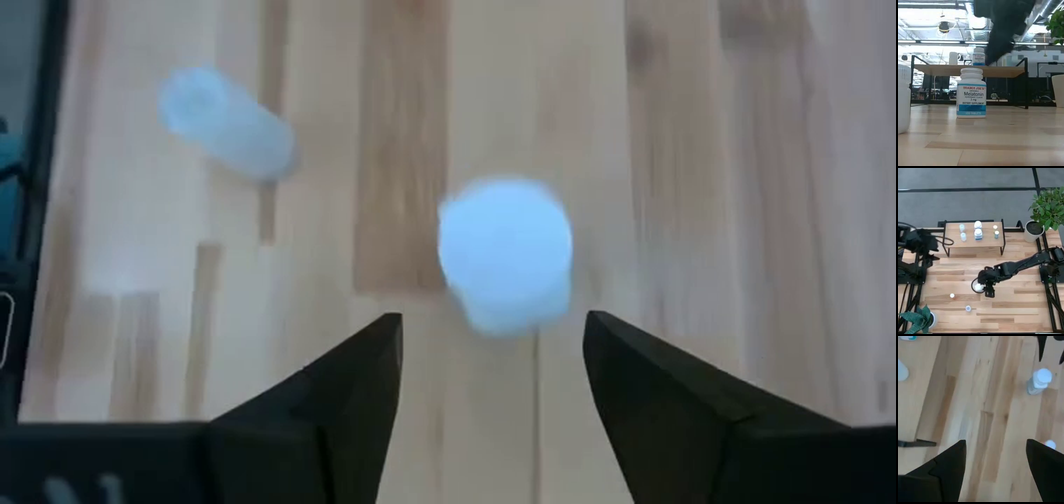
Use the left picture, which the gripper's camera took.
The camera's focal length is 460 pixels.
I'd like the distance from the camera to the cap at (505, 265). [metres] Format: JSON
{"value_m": 0.133}

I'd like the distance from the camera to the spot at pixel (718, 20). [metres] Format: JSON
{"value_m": 0.217}

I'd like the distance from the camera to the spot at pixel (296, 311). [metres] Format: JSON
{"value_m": 0.228}

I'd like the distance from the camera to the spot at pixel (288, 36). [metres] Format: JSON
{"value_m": 0.252}

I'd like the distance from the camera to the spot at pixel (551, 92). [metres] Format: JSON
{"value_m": 0.224}

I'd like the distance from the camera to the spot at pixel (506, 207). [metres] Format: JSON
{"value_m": 0.136}

